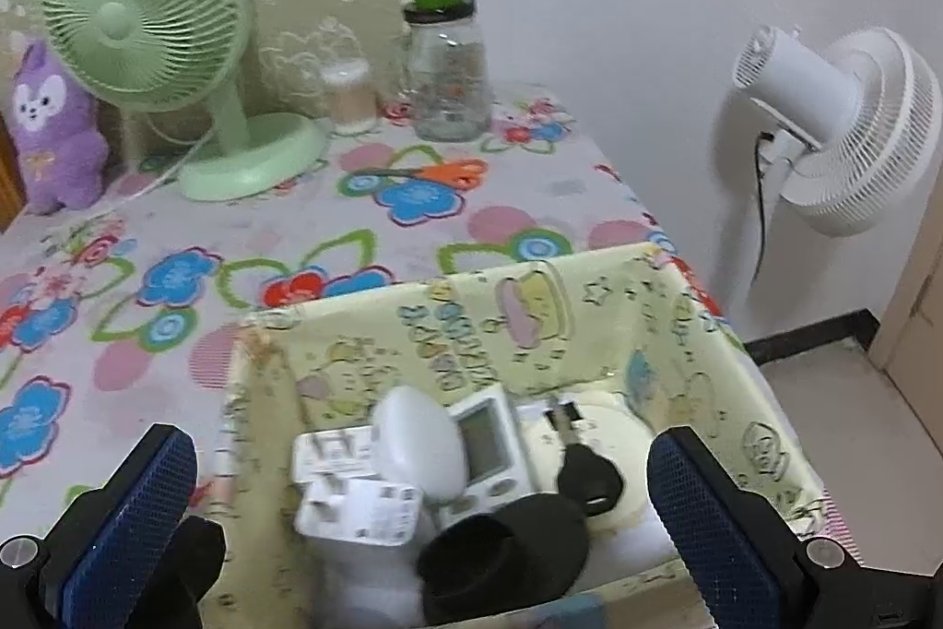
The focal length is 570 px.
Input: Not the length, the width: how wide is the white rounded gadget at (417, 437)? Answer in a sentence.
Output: For the white rounded gadget at (417, 437), the width is 1.7 inches.
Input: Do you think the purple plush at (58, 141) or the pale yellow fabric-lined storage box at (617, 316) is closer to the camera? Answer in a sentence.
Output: Of the purple plush at (58, 141) and the pale yellow fabric-lined storage box at (617, 316), the one in front from the camera's view is the pale yellow fabric-lined storage box.
